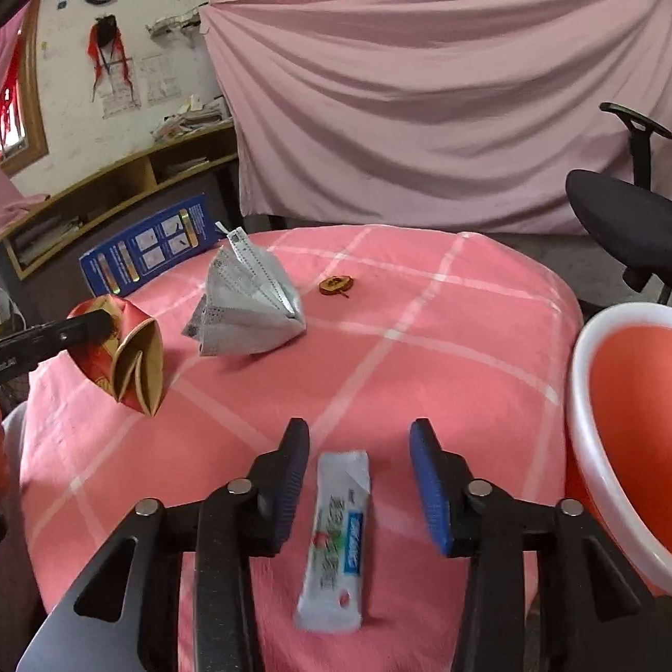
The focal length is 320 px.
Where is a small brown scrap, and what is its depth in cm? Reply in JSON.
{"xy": [337, 285], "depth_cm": 26.8}
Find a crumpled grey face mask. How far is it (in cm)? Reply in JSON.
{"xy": [249, 305], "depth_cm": 17.5}
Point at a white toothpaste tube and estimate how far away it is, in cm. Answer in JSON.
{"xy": [337, 543], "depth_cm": 10.6}
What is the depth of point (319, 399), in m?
0.164
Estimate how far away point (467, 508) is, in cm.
7.1
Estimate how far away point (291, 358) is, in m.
0.193
